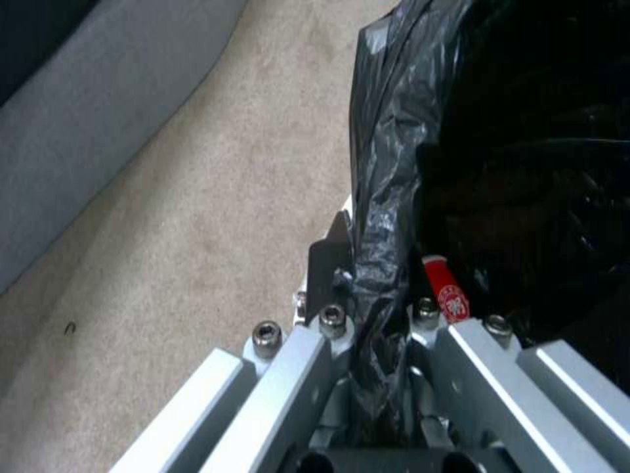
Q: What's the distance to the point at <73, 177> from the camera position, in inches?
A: 20.9 in
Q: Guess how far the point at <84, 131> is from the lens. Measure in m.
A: 0.512 m
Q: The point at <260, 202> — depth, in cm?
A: 53.3 cm
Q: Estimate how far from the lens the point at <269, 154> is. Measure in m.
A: 0.567 m
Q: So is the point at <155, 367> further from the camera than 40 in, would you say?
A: nope
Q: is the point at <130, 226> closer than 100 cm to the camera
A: yep
